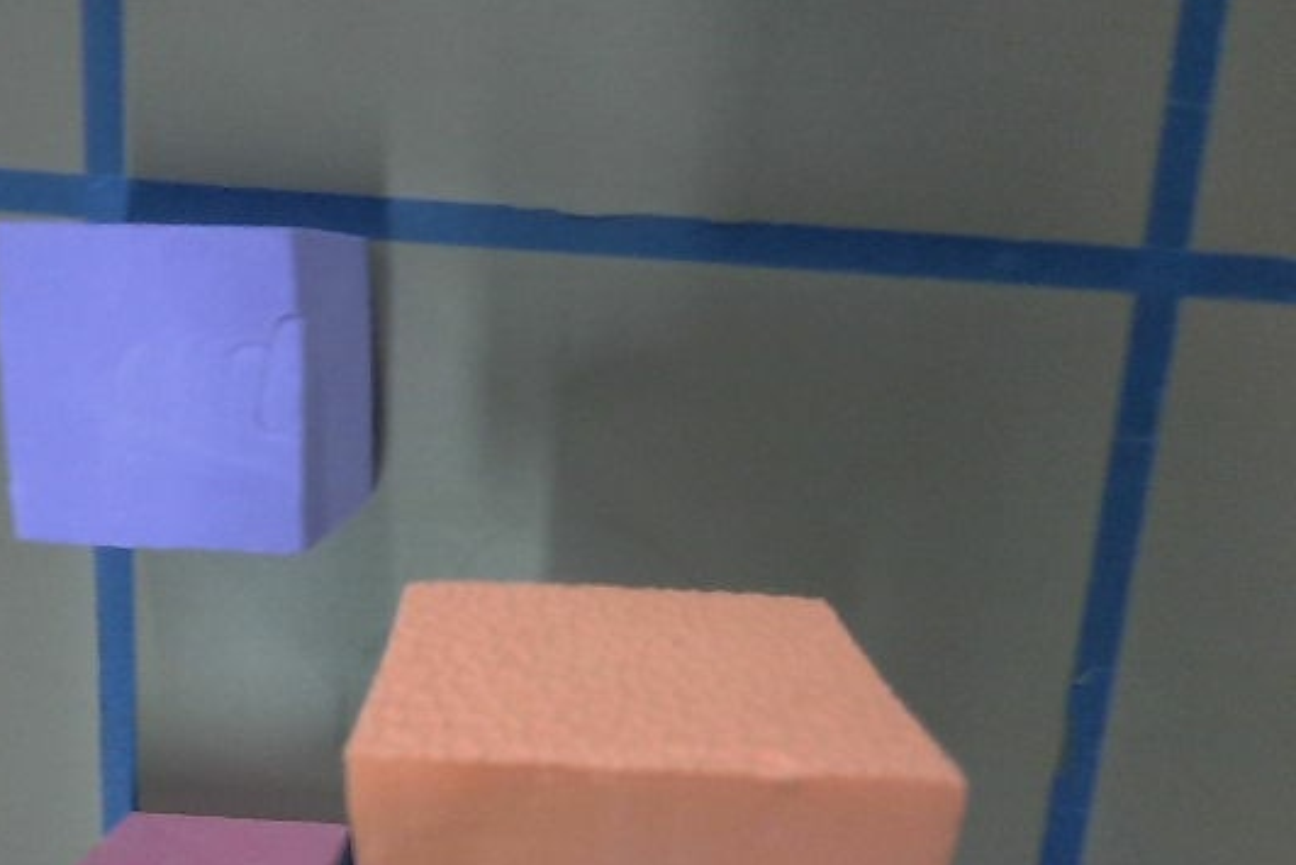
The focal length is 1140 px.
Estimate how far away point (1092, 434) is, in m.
0.26
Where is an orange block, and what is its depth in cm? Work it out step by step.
Position in the image: (654, 819)
Edges: (356, 862), (948, 862)
Size in pixels = 948 − 356 = 592 px
Actual size ≈ 5.5 cm
Depth = focal length × actual size ÷ size in pixels = 1140 × 5.5 ÷ 592 = 10.6 cm
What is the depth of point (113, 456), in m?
0.22
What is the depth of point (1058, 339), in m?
0.26
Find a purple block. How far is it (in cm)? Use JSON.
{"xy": [183, 361], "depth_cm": 21.5}
